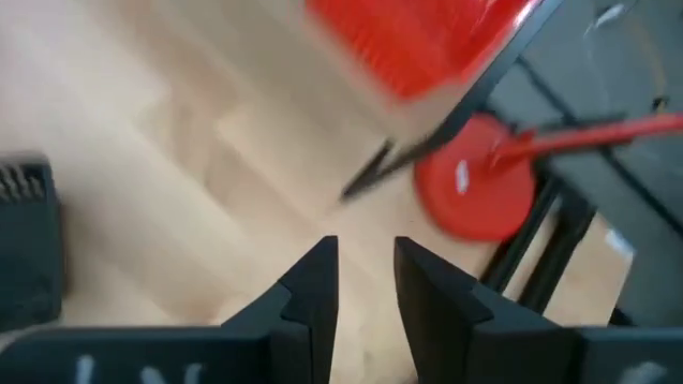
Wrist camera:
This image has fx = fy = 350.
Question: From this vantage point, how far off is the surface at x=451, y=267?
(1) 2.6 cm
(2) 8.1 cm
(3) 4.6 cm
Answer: 2

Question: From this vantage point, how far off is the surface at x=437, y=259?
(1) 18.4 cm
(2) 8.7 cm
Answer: 2

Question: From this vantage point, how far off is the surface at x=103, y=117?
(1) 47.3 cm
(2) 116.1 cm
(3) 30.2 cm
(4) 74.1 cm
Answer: 3

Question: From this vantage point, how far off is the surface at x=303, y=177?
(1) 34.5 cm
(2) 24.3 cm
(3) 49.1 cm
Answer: 1

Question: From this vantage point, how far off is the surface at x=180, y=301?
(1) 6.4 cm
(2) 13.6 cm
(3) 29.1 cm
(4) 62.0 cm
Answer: 3

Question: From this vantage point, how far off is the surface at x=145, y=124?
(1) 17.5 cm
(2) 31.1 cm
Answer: 2

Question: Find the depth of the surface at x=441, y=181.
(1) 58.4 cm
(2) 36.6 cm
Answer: 2

